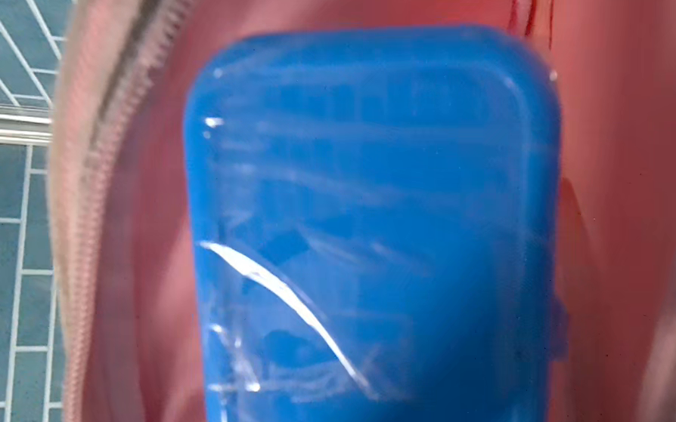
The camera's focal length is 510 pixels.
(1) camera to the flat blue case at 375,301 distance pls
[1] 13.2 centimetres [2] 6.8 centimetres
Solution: 2
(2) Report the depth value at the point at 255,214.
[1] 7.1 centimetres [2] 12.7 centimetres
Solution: 1
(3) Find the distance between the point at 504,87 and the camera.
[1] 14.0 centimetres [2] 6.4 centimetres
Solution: 2
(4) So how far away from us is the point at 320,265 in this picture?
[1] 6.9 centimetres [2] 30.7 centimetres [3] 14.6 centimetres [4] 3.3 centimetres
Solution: 1
